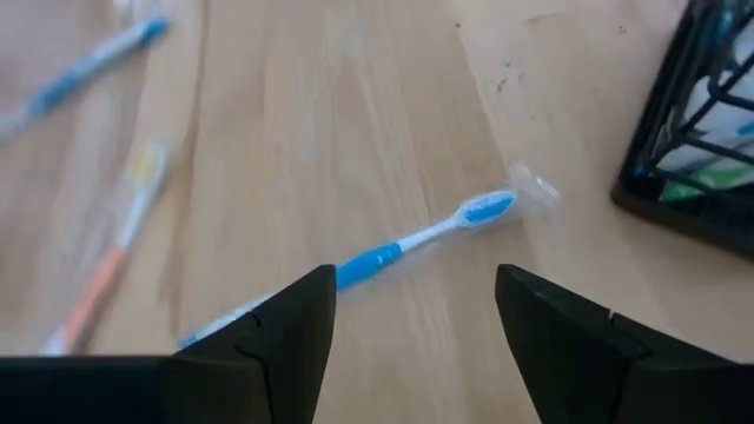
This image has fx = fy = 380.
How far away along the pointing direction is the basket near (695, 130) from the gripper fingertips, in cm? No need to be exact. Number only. 5
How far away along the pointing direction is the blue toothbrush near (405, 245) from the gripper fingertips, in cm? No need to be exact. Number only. 9
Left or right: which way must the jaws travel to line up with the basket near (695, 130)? right
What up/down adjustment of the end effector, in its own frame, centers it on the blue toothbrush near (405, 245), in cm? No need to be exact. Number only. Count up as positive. -3
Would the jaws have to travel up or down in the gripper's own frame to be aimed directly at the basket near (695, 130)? up
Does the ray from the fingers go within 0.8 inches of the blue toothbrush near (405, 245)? No.
